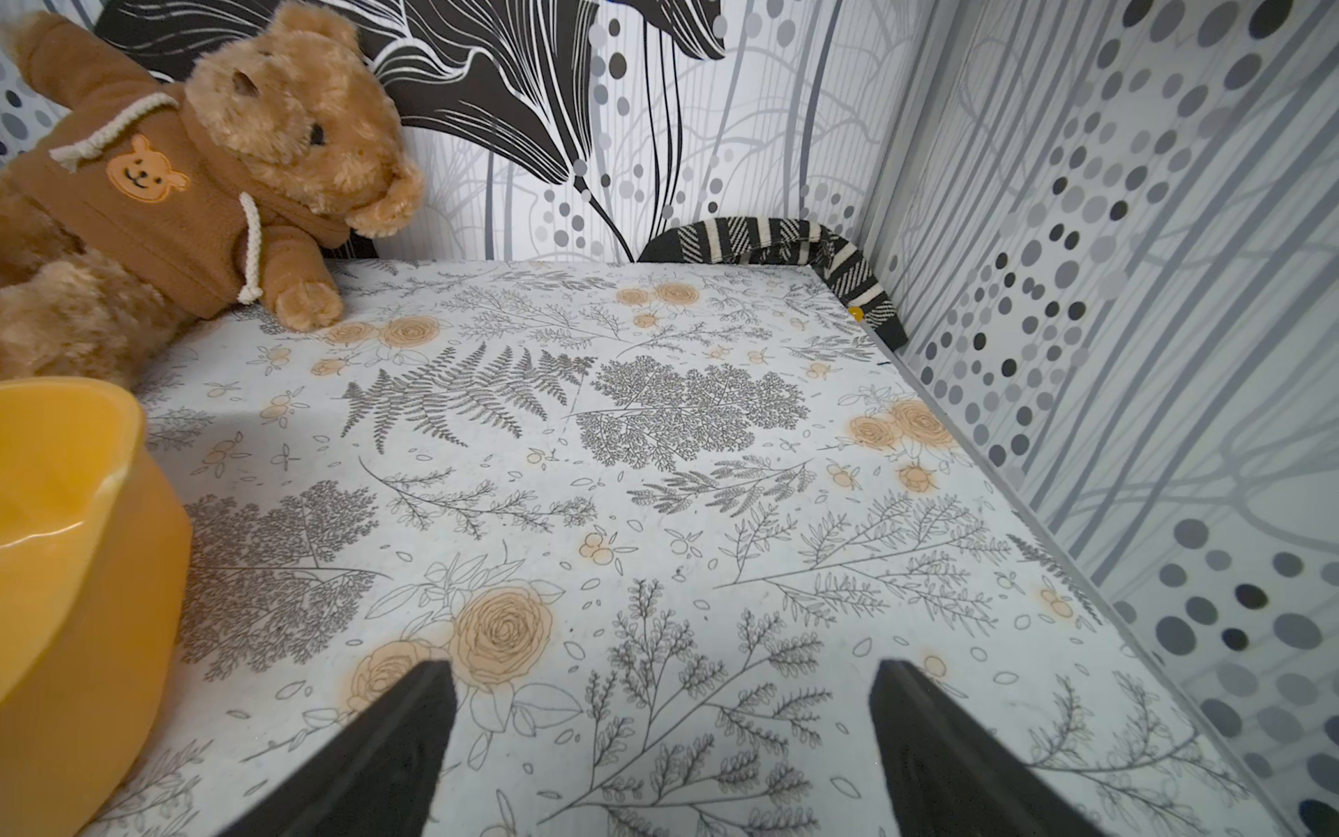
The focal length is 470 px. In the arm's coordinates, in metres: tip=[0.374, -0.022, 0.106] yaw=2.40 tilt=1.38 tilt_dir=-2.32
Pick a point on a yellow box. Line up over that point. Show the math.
Yellow box: pixel (114, 577)
Going straight down, the gripper lands at: (643, 827)
Offset right in the picture ≈ -0.170 m
Offset up in the picture ≈ 0.041 m
Picture right, in the arm's axes = (cos(yaw), sin(yaw)) = (cos(2.40), sin(2.40)) = (-0.737, 0.675)
Picture up, in the arm's axes = (-sin(yaw), cos(yaw)) = (-0.675, -0.737)
Move = offset right · picture right + offset up · picture up = -0.170 · (-0.737, 0.675) + 0.041 · (-0.675, -0.737) = (0.098, -0.145) m
Target = tip + move = (0.374, -0.022) + (0.098, -0.145) = (0.472, -0.167) m
Distance to move = √(0.098² + (-0.145)²) = 0.175 m
Lined up already (within 0.02 m)? 0.175 ≥ 0.02, so no
